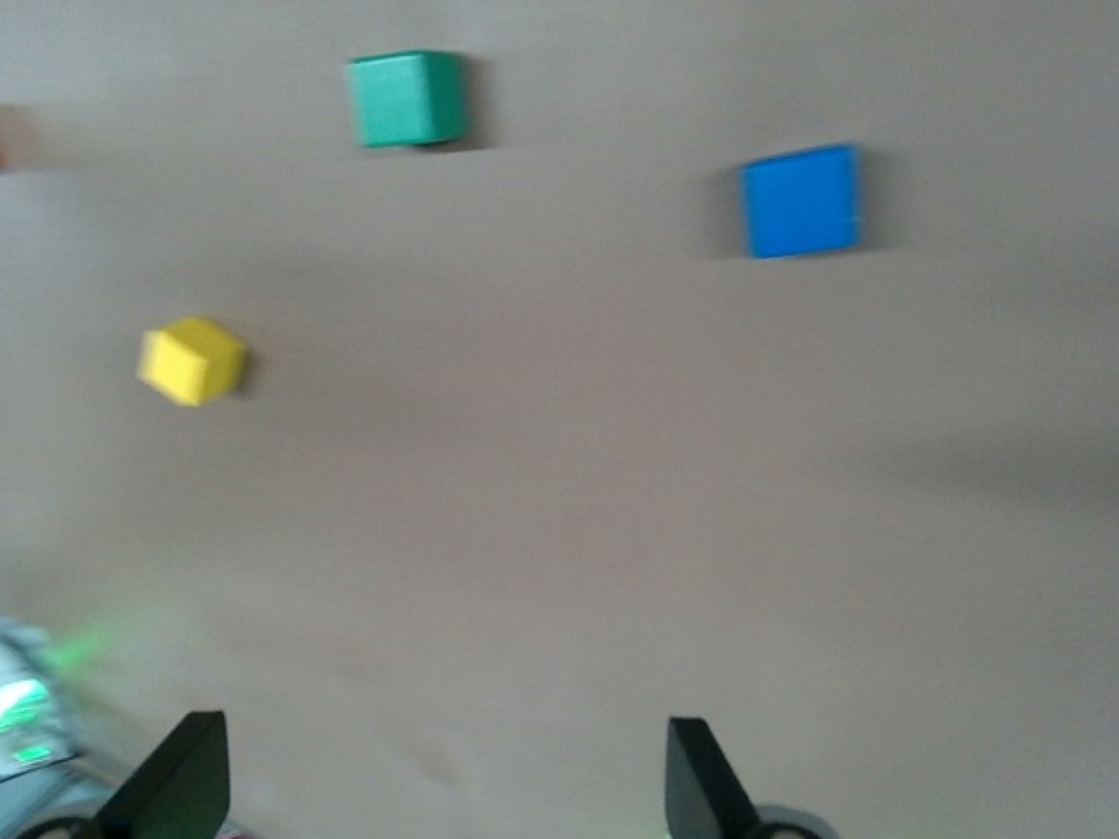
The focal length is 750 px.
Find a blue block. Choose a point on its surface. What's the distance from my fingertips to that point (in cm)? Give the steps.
Where the fingertips would meet: at (456, 733), depth ≈ 16.4 cm
Blue block: at (801, 202), depth ≈ 38.2 cm
Ahead = object depth − fingertip depth = 38.2 − 16.4 = 21.8 cm
Right of the fingertips ≈ 16.3 cm
Down from the fingertips ≈ -19.3 cm
Distance = √(ahead² + right² + down²) = √(21.8² + 16.3² + (-19.3)²) = 33.4 cm
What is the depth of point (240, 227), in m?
0.58
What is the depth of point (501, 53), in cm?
45.2
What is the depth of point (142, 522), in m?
0.79
